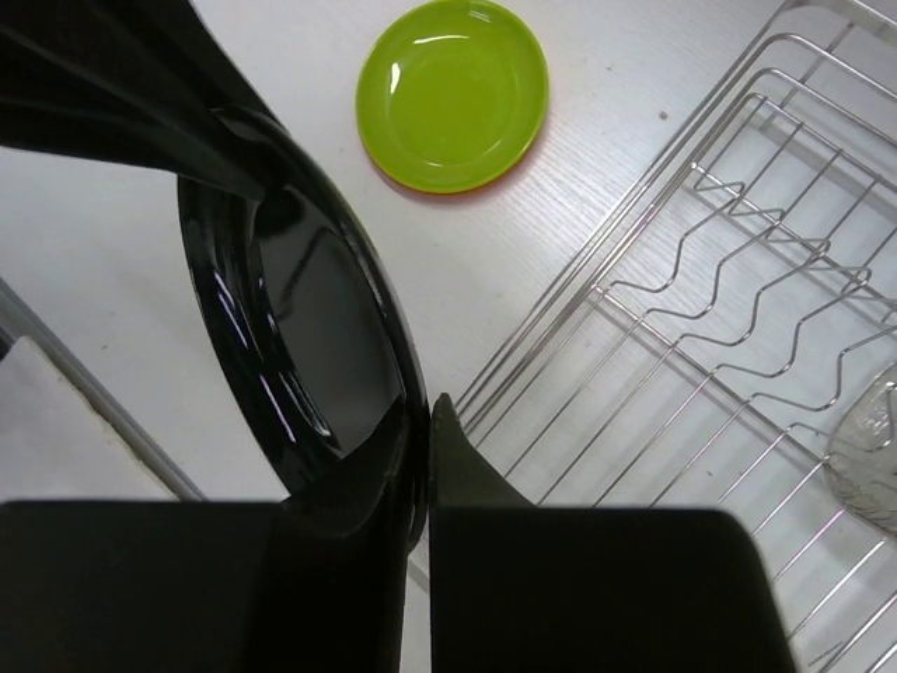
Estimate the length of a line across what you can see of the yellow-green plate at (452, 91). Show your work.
True size ~ 15.3 cm
Edges: (356, 97), (548, 97)
Size in the image = 548 - 356 = 192 px
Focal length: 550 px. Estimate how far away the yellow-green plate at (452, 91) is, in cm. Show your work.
Distance from the camera = focal length * true size / size in the image = 550 * 15.3 / 192 = 43.8 cm
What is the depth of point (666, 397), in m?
0.403
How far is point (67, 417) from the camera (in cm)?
50.2
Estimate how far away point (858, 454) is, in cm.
37.6
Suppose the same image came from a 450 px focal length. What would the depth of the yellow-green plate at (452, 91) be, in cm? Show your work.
Distance from the camera = focal length * true size / size in the image = 450 * 15.3 / 192 = 35.9 cm
